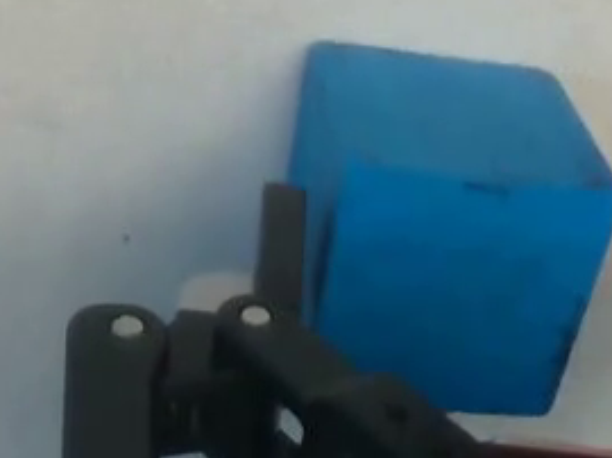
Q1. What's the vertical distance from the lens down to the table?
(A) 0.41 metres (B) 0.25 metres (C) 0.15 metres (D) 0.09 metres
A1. (B) 0.25 metres

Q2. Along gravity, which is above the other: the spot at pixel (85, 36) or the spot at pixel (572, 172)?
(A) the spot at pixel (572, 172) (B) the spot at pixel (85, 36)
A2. (A) the spot at pixel (572, 172)

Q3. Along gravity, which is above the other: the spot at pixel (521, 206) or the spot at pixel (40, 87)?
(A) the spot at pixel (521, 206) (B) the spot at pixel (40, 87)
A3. (A) the spot at pixel (521, 206)

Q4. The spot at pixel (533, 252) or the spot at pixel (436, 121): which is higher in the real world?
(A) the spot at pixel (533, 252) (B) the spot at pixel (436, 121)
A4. (A) the spot at pixel (533, 252)

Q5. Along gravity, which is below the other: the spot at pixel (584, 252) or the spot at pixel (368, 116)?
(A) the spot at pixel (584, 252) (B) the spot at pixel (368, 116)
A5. (B) the spot at pixel (368, 116)

